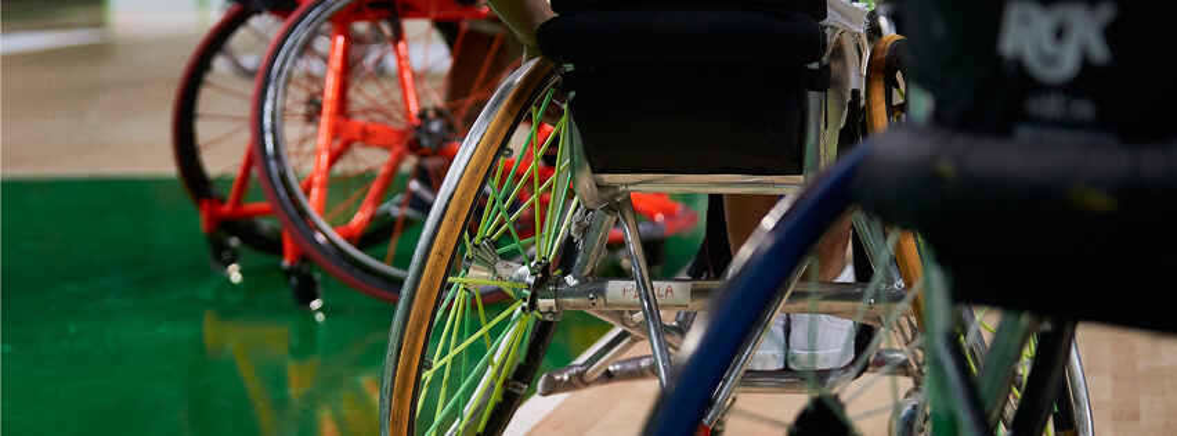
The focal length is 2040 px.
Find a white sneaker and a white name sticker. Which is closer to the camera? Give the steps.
White sneaker: at (823, 338), depth ~ 336.6 cm
White name sticker: at (660, 292), depth ~ 300.9 cm
Compare the depths: 300.9 < 336.6
Closer to the camera: white name sticker
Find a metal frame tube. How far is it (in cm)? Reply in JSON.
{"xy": [645, 289], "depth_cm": 290.7}
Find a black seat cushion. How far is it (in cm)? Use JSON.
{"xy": [688, 119], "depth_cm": 279.3}
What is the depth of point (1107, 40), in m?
1.911
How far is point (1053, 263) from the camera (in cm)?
193.3
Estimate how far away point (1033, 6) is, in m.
1.934
